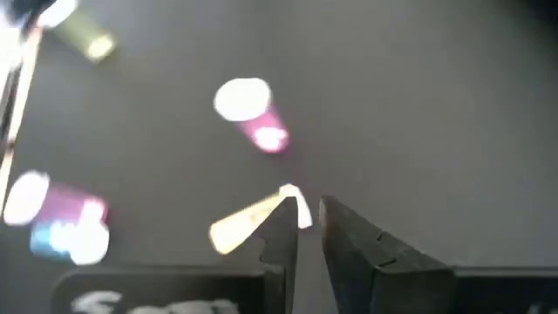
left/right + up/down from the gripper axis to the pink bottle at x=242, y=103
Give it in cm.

Left 3.3 centimeters and up 2.7 centimeters.

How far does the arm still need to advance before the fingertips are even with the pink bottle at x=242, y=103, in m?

Around 0.074 meters.

